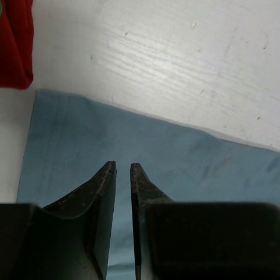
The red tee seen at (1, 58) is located 95 mm from the end effector's fingertips.
